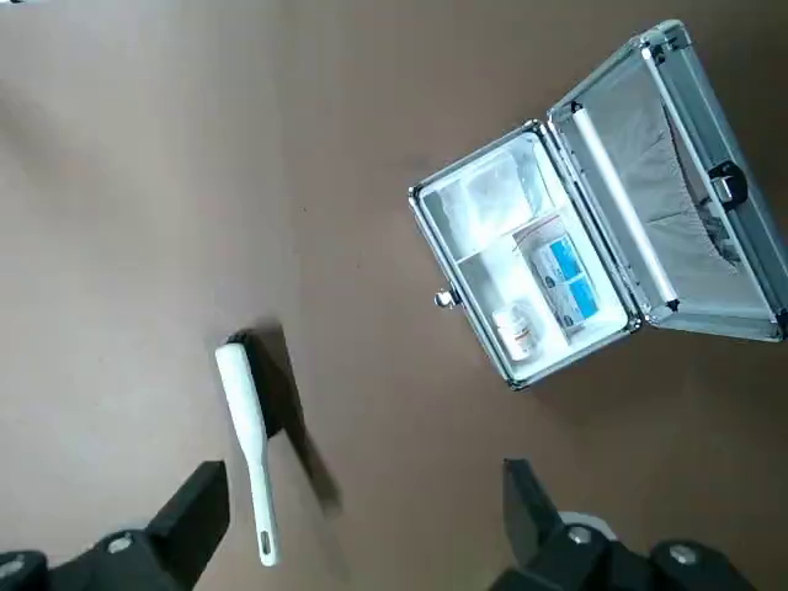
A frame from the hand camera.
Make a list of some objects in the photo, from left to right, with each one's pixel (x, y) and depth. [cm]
1. white brush: [233, 361], 60.1 cm
2. blue and white packet: [558, 266], 53.1 cm

